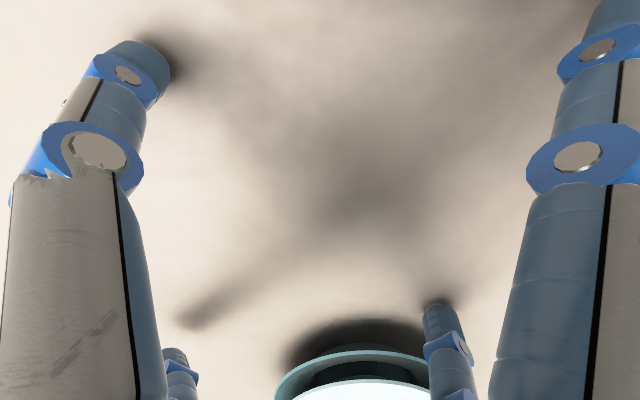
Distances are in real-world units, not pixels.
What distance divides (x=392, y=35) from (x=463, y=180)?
0.211 feet

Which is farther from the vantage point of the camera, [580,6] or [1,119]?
[1,119]

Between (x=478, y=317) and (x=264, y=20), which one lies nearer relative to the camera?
(x=264, y=20)

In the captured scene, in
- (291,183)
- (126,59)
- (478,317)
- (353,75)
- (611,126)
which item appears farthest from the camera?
(478,317)

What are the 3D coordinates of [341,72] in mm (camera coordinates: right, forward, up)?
(7, 110, 44)

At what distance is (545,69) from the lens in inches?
4.26

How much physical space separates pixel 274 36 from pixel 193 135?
0.049 m

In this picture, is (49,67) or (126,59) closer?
(126,59)

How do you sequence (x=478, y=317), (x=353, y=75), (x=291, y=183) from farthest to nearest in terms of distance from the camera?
(x=478, y=317), (x=291, y=183), (x=353, y=75)

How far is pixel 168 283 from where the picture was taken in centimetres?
16.9

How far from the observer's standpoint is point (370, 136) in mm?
122

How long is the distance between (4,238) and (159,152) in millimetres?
100

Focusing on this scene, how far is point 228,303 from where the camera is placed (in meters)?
0.177

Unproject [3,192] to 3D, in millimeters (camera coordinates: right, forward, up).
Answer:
(-140, 140, 3)

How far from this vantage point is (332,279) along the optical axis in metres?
0.165

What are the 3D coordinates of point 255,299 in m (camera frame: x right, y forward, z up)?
(-0.035, 0.174, -0.055)

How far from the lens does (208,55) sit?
10.8 centimetres

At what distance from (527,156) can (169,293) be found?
0.184 m

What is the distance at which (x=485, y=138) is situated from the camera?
122 millimetres

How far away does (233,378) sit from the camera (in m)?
0.218

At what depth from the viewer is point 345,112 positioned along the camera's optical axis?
11.8 cm

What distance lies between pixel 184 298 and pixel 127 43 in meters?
0.130

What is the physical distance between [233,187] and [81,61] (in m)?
0.068
